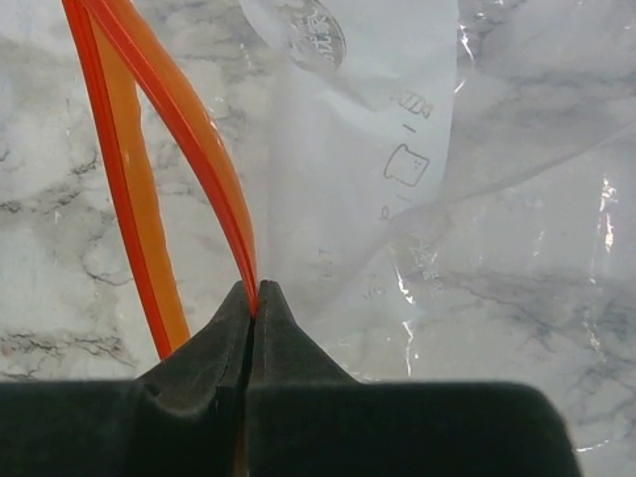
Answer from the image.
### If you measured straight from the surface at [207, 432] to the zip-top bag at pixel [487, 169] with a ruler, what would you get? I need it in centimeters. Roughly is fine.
24 centimeters

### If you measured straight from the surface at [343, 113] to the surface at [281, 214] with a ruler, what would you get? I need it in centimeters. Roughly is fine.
6 centimeters

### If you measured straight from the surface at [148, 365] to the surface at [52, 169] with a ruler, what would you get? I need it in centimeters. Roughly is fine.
12 centimeters

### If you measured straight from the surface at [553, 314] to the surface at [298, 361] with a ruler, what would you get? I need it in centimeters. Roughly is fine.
21 centimeters

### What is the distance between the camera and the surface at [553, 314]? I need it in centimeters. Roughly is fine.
26 centimeters

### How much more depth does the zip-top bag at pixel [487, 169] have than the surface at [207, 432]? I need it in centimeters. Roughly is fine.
21 centimeters

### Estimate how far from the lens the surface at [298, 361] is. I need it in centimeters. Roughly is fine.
9 centimeters

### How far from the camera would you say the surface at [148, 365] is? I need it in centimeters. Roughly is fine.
28 centimeters

